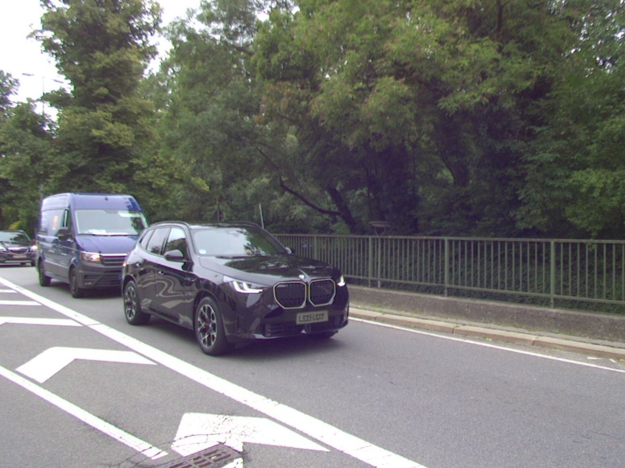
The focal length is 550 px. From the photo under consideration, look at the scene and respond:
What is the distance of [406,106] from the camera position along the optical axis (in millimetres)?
11409

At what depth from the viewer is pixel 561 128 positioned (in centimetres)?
1313

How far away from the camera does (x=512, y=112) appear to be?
13.3 metres

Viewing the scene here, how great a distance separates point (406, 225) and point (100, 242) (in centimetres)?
1034

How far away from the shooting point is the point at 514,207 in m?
14.7

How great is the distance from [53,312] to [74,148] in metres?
28.3

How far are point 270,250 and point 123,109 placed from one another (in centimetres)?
2768

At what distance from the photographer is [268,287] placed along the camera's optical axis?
21.4ft

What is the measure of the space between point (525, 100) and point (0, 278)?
18.1 meters

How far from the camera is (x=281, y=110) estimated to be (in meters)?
15.4

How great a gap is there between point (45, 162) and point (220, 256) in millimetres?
26601

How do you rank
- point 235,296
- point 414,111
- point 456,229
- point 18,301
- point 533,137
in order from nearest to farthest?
point 235,296
point 414,111
point 18,301
point 533,137
point 456,229

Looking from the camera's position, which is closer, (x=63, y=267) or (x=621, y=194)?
(x=621, y=194)

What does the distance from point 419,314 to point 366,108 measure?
4488mm

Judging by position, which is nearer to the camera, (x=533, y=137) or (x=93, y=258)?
(x=93, y=258)

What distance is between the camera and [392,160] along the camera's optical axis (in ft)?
61.1

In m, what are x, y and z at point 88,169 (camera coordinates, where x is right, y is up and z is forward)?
(-13.23, 3.73, 33.08)

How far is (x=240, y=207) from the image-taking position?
64167mm

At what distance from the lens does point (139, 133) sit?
33807 millimetres

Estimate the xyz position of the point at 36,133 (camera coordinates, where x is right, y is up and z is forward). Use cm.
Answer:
(-1726, 615, 3506)

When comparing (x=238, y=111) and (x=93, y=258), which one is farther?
(x=238, y=111)

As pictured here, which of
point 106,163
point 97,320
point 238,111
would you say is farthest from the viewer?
point 106,163

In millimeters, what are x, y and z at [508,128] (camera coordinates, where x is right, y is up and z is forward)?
(4980, 2604, 13573)
